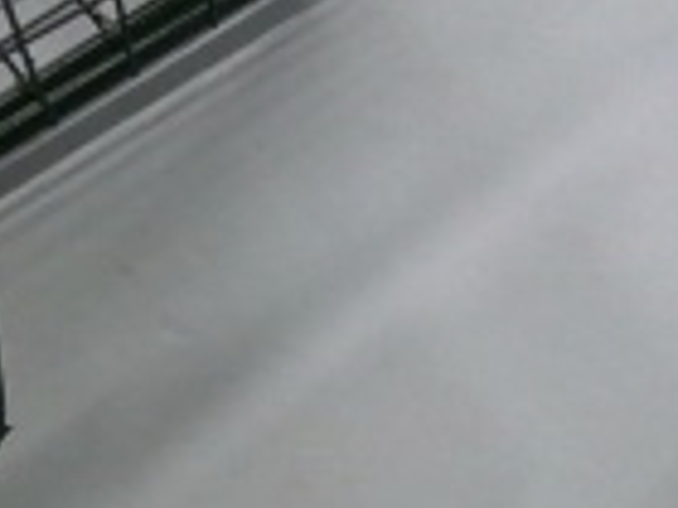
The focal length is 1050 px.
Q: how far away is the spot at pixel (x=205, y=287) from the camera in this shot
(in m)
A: Looks like 0.137 metres.
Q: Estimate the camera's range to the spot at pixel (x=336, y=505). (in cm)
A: Its depth is about 12.7 centimetres.
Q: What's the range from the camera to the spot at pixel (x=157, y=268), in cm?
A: About 13.8 centimetres from the camera.
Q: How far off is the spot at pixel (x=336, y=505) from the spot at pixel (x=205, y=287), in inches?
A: Roughly 1.3 inches.
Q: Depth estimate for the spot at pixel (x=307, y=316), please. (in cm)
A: I'd say 13.7 centimetres.
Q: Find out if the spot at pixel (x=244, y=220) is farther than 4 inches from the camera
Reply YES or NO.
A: YES.
